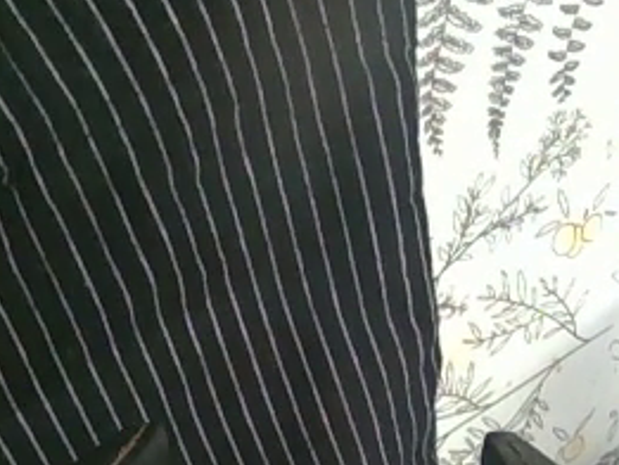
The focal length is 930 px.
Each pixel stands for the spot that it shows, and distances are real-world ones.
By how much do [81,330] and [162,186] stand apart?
0.03 metres

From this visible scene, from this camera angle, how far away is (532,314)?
0.24 meters

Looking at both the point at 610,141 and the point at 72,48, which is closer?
the point at 72,48

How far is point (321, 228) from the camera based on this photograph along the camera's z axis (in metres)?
0.18

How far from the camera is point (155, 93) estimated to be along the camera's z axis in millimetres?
150

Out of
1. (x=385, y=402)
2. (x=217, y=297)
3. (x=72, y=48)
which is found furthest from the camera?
(x=385, y=402)

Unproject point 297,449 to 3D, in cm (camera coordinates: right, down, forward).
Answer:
(-0.2, 4.7, 19.7)

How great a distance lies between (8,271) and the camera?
0.15 metres

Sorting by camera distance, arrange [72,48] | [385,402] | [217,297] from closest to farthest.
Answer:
[72,48] → [217,297] → [385,402]

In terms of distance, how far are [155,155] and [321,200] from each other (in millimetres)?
34

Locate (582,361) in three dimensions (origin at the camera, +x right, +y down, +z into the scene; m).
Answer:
(0.080, 0.038, 0.267)

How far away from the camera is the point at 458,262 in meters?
0.22

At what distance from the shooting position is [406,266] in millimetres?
192

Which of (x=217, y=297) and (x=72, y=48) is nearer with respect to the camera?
(x=72, y=48)

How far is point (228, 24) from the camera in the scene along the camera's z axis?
0.15 meters

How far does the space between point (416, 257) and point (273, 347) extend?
0.04m

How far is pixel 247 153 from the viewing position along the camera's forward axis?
0.16 meters

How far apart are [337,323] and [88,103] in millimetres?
70

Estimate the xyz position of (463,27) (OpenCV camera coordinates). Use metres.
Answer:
(0.032, -0.042, 0.198)

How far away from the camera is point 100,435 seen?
16.9 centimetres

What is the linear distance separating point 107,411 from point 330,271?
0.05 metres

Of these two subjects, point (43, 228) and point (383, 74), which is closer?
point (43, 228)

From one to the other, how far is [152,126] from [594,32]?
0.390ft
